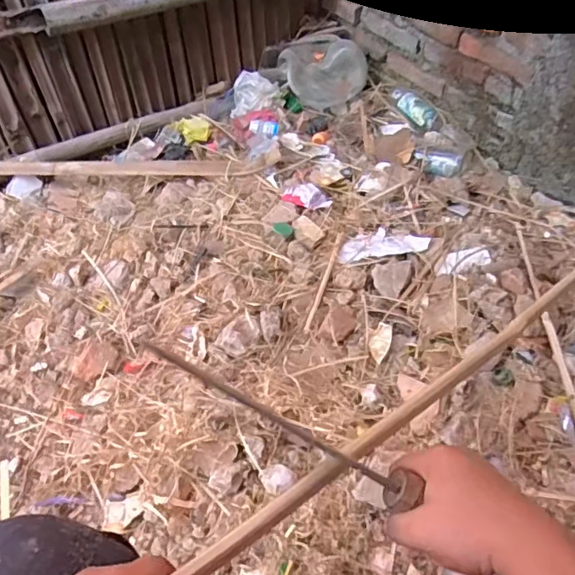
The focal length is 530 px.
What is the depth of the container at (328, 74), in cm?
148.0
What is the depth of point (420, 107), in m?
1.341
